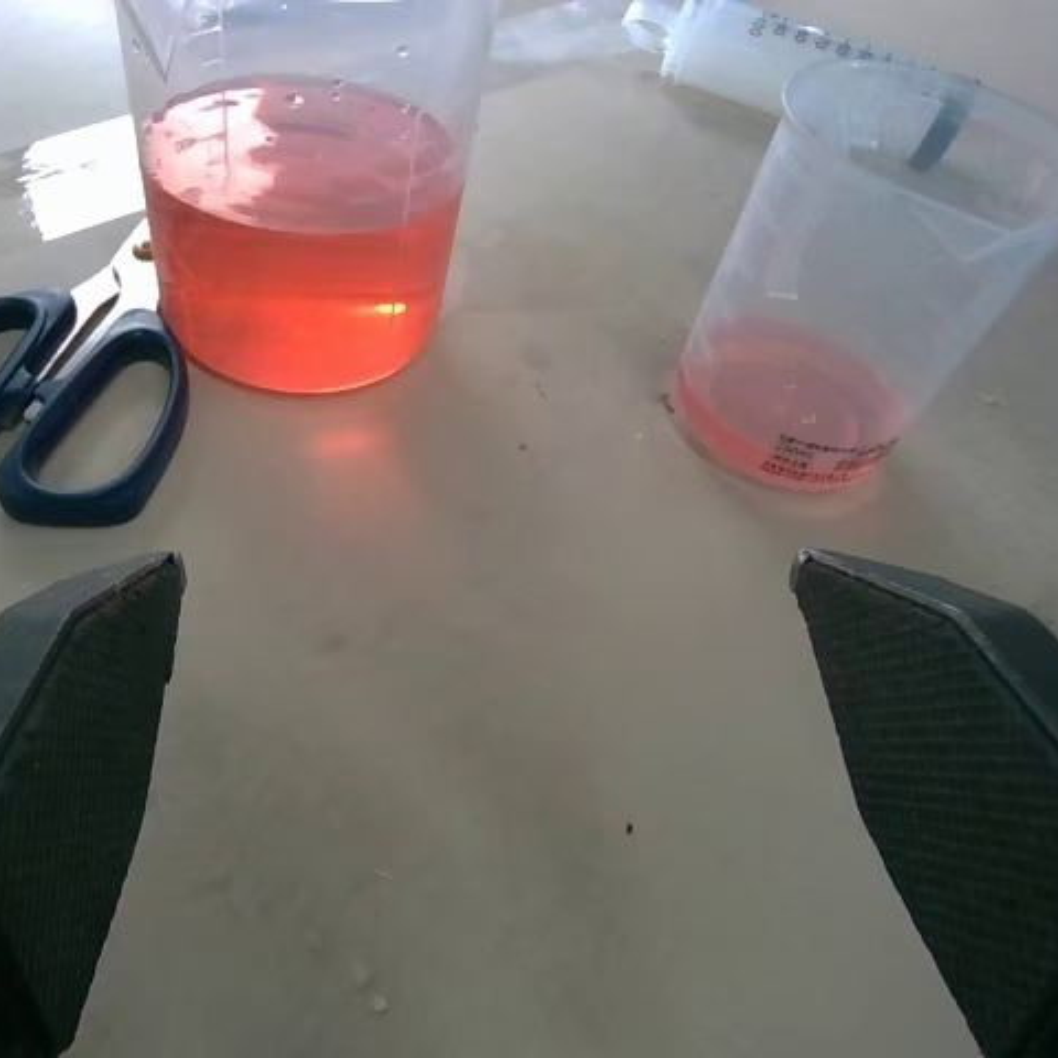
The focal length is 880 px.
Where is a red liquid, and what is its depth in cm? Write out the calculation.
Location: (358, 225)
Edges: (153, 234), (452, 234)
Apparent size = 452 - 153 = 299 px
True size: about 7.4 cm
Distance from the camera = focal length * true size / apparent size = 880 * 7.4 / 299 = 21.8 cm
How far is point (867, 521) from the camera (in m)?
0.231
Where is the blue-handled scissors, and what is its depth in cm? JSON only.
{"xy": [65, 362], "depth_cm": 22.7}
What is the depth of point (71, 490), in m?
0.205
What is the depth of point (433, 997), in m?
0.140
